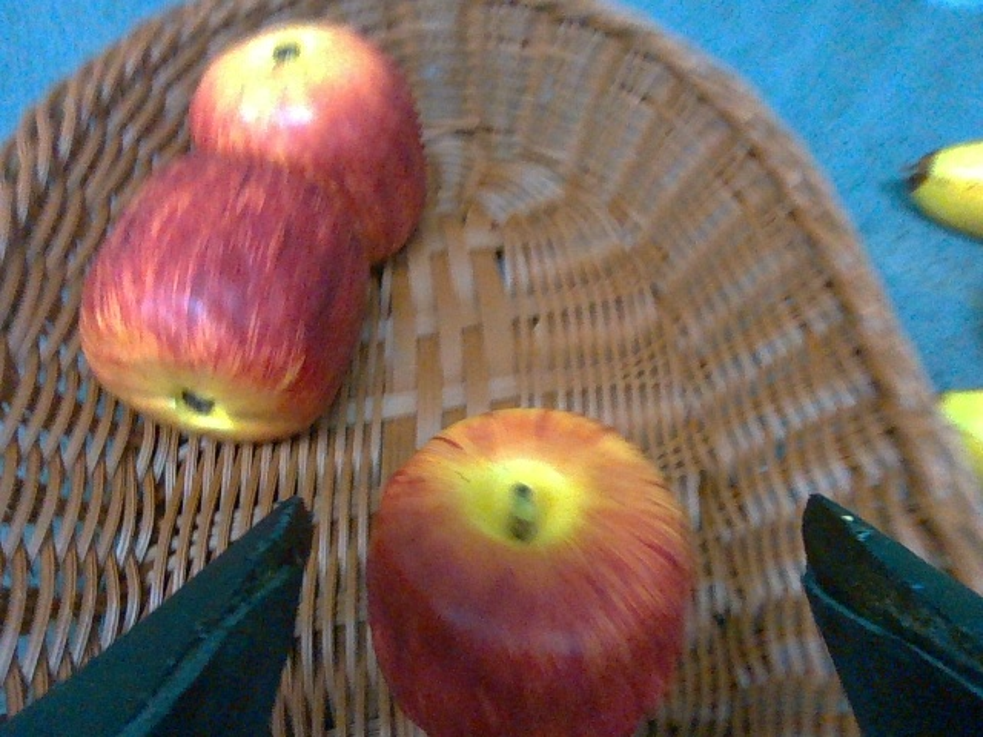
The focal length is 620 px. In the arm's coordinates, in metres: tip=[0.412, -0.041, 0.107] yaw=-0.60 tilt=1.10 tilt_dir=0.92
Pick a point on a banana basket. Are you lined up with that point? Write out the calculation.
Banana basket: at (633, 257)
Spot straight below the gripper: (532, 527)
Gap right in the image ≈ 0.054 m
Gap up in the image ≈ 0.130 m
Image right, in the arm's axes = (cos(yaw), sin(yaw)) = (cos(-0.60), sin(-0.60)) = (0.825, -0.565)
Image up, in the arm's axes = (-sin(yaw), cos(yaw)) = (0.565, 0.825)
Move = gap right × image right + gap up × image up = 0.054 × (0.825, -0.565) + 0.130 × (0.565, 0.825) = (0.118, 0.077) m
Target = tip + move = (0.412, -0.041) + (0.118, 0.077) = (0.530, 0.036) m
Length of the move = √(0.118² + 0.077²) = 0.141 m
Lined up (within 0.02 m)? 0.141 ≥ 0.02, so no
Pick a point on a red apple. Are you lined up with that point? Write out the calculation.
Red apple: at (304, 95)
Spot straight below the gripper: (532, 527)
Gap right in the image ≈ -0.061 m
Gap up in the image ≈ 0.117 m
Image right, in the arm's axes = (cos(yaw), sin(yaw)) = (cos(-0.60), sin(-0.60)) = (0.825, -0.565)
Image up, in the arm's axes = (-sin(yaw), cos(yaw)) = (0.565, 0.825)
Move = gap right × image right + gap up × image up = -0.061 × (0.825, -0.565) + 0.117 × (0.565, 0.825) = (0.016, 0.131) m
Target = tip + move = (0.412, -0.041) + (0.016, 0.131) = (0.428, 0.090) m
Length of the move = √(0.016² + 0.131²) = 0.132 m
Lined up (within 0.02 m)? 0.132 ≥ 0.02, so no
